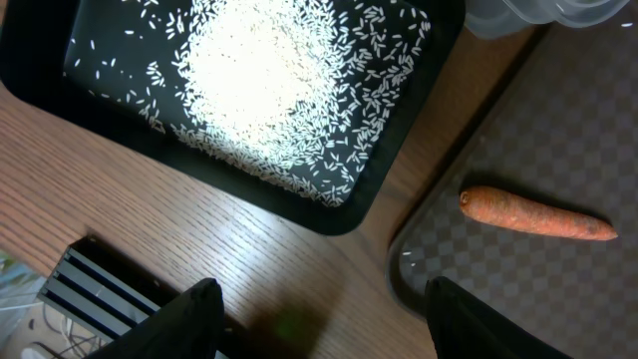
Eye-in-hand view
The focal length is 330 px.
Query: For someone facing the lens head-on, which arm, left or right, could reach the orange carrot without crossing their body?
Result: Left
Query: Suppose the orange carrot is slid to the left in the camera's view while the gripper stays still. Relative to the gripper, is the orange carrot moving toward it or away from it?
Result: Toward it
